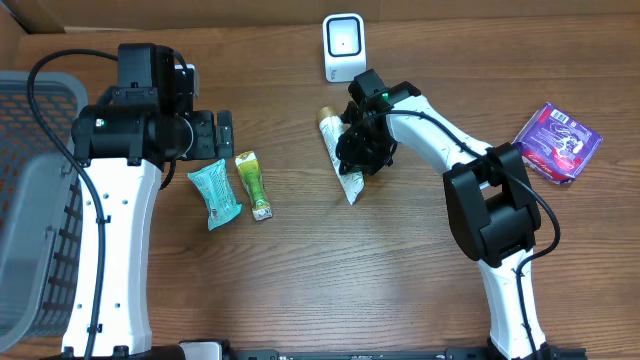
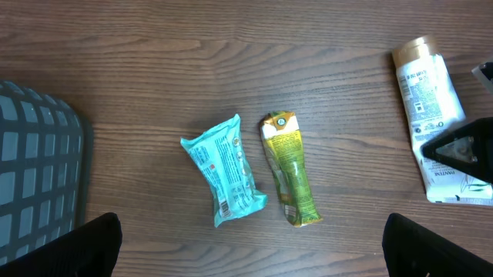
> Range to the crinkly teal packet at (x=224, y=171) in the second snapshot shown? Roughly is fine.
0.31 m
